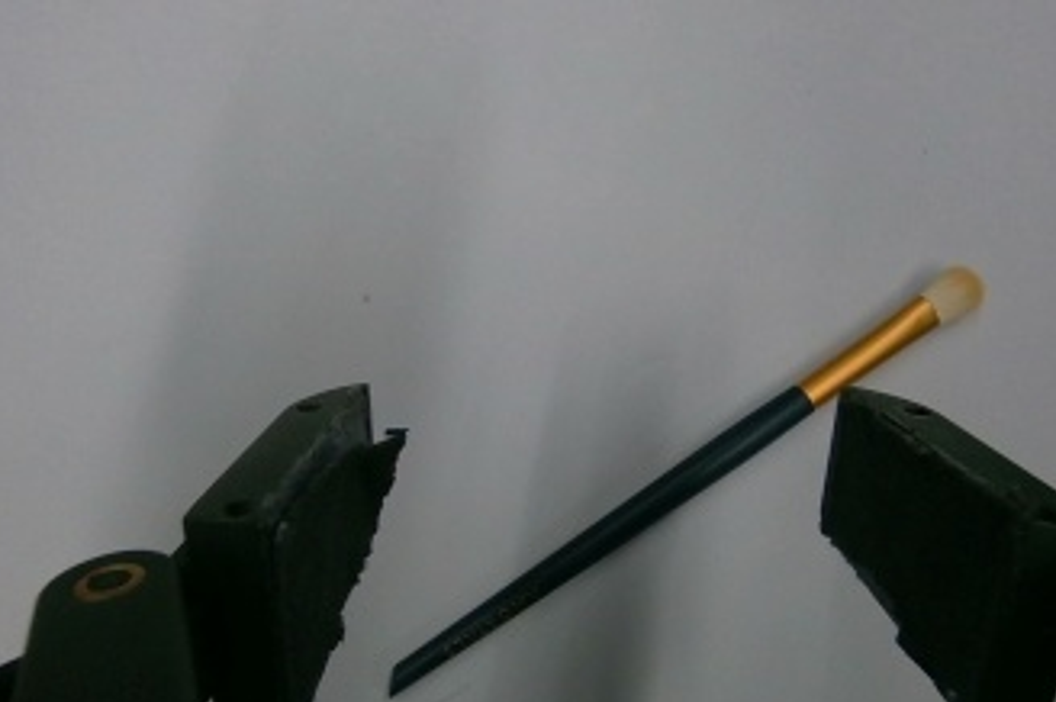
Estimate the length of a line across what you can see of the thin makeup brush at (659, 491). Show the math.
True size ≈ 15.7 cm
Edge pixels: (394, 670), (977, 278)
Apparent size = √((977 − 394)² + (670 − 278)²) = 703 px
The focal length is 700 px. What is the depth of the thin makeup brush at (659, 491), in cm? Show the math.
Depth = focal length × true size ÷ apparent size = 700 × 15.7 ÷ 703 = 15.6 cm
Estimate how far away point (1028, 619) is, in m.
0.069
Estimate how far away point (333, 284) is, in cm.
16.8
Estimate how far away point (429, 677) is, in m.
0.151
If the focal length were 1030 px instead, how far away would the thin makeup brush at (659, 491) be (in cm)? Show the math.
Depth = focal length × true size ÷ apparent size = 1030 × 15.7 ÷ 703 = 23.0 cm
